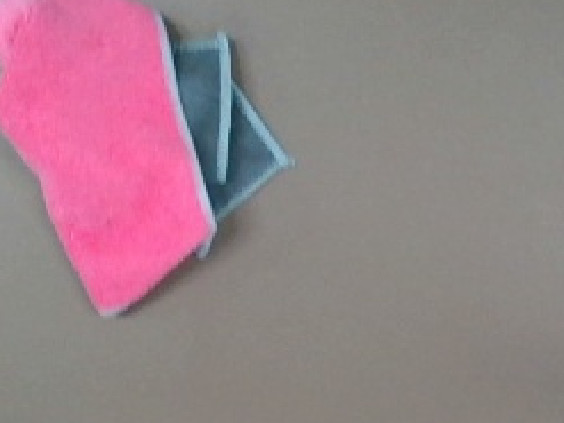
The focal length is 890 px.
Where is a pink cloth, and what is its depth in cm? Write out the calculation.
Location: (83, 99)
Edge pixels: (26, 161), (183, 122)
Apparent size = sqrt((183 - 26)**2 + (161 - 122)**2) = 162 px
Real size ~ 9.1 cm
Depth = focal length * real size / apparent size = 890 * 9.1 / 162 = 50.0 cm
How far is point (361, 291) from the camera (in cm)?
54.7
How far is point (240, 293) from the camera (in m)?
0.547
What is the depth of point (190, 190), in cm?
50.9
